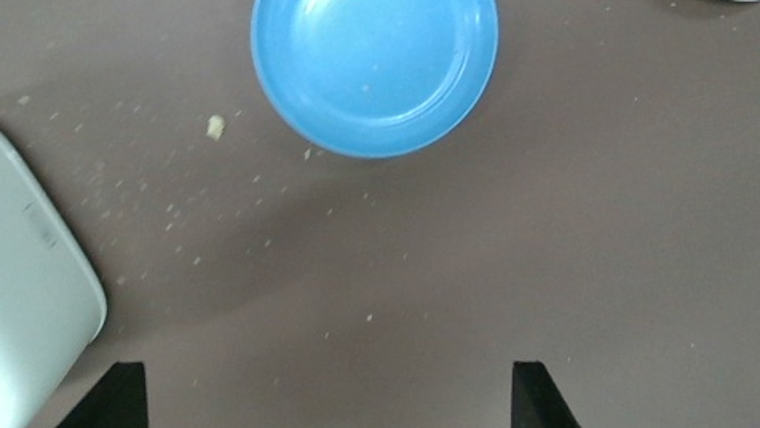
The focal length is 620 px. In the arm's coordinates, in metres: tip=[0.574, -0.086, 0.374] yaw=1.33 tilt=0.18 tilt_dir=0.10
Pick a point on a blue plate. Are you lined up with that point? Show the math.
Blue plate: pixel (374, 15)
Going straight down, the gripper lands at: (331, 105)
Gap right in the picture: about 0.037 m
Gap up in the picture: about 0.074 m
Picture right, in the arm's axes = (cos(yaw), sin(yaw)) = (cos(1.33), sin(1.33)) = (0.238, 0.971)
Picture up, in the arm's axes = (-sin(yaw), cos(yaw)) = (-0.971, 0.238)
Move = gap right * picture right + gap up * picture up = 0.037 * (0.238, 0.971) + 0.074 * (-0.971, 0.238) = (-0.063, 0.054) m
New position = tip + move = (0.574, -0.086) + (-0.063, 0.054) = (0.511, -0.032) m
Distance to move = sqrt((-0.063)^2 + 0.054^2) = 0.083 m
Lined up (within 0.02 m)? 0.083 >= 0.02, so no
